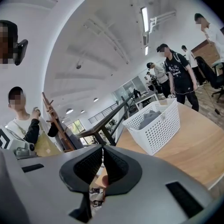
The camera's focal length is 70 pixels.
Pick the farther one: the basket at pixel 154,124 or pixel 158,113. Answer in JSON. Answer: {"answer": "pixel 158,113"}
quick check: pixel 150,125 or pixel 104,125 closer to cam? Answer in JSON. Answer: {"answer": "pixel 150,125"}
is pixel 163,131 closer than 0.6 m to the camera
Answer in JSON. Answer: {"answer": true}
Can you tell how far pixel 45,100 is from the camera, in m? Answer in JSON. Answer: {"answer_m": 0.521}
